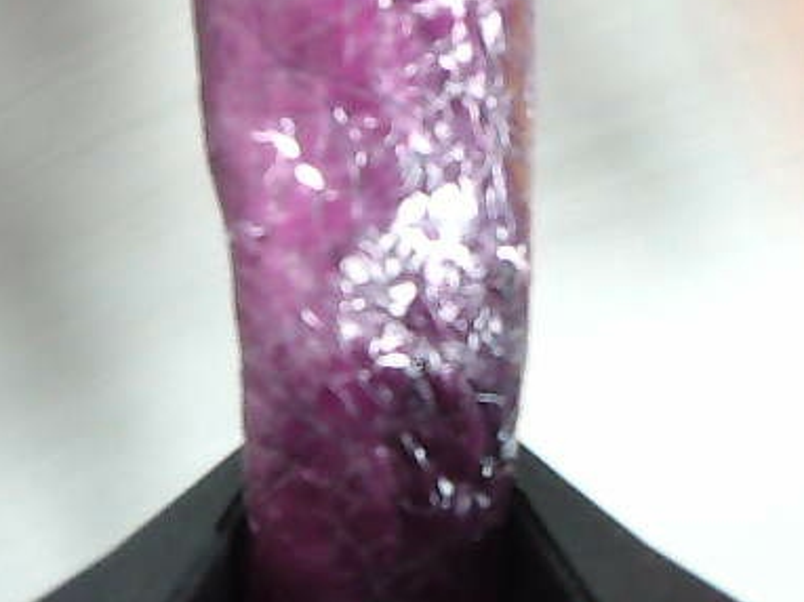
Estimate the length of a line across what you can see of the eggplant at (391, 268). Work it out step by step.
Actual size ≈ 2.8 cm
Edges: (232, 270), (529, 268)
Size in pixels = √((529 - 232)² + (270 - 268)²) = 297 px
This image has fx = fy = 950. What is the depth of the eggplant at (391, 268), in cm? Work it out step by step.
Distance from the camera = focal length · actual size / size in pixels = 950 · 2.8 / 297 = 9.0 cm
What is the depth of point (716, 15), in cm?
34.6
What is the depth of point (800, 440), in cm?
33.9
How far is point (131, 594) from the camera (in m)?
0.09
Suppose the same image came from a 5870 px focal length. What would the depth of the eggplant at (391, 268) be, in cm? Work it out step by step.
Distance from the camera = focal length · actual size / size in pixels = 5870 · 2.8 / 297 = 55.3 cm
